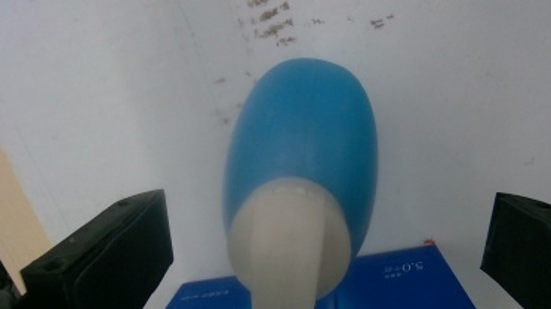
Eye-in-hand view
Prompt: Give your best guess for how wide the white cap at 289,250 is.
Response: Somewhere near 3.1 cm.

